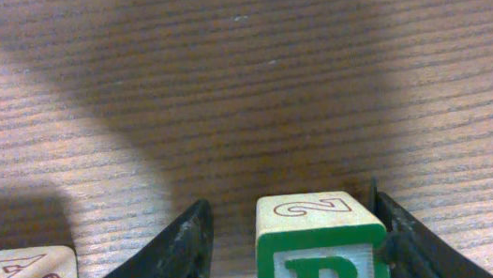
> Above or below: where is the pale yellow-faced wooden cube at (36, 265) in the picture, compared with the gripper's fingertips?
Below.
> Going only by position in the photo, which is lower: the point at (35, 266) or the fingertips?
The point at (35, 266).
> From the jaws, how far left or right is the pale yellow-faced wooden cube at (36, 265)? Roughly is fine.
Left: 70 mm.
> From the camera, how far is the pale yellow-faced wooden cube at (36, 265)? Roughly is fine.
84 mm.
